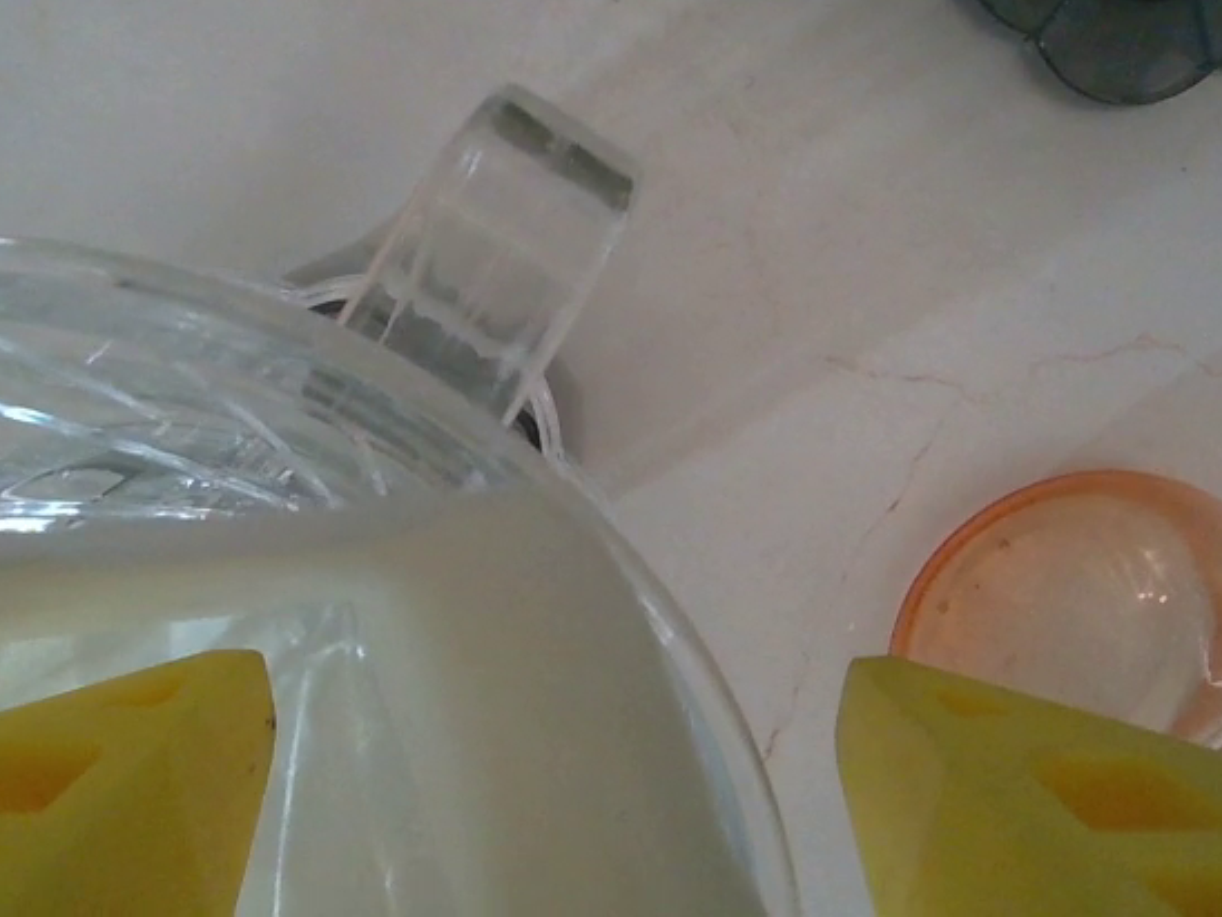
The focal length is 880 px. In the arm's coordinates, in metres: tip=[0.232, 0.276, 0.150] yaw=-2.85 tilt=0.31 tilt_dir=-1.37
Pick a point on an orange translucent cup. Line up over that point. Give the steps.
Orange translucent cup: pixel (1084, 594)
Spot straight below the gripper: (538, 431)
Offset right in the picture ≈ 0.147 m
Offset up in the picture ≈ -0.045 m
Picture right, in the arm's axes = (cos(yaw), sin(yaw)) = (cos(-2.85), sin(-2.85)) = (-0.958, -0.287)
Picture up, in the arm's axes = (-sin(yaw), cos(yaw)) = (0.287, -0.958)
Move = offset right × picture right + offset up × picture up = 0.147 × (-0.958, -0.287) + (-0.045) × (0.287, -0.958) = (-0.154, 0.001) m
New position = tip + move = (0.232, 0.276) + (-0.154, 0.001) = (0.078, 0.277) m
Distance to move = √((-0.154)² + 0.001²) = 0.154 m
Lined up before moving (within 0.02 m)? 0.154 ≥ 0.02, so no
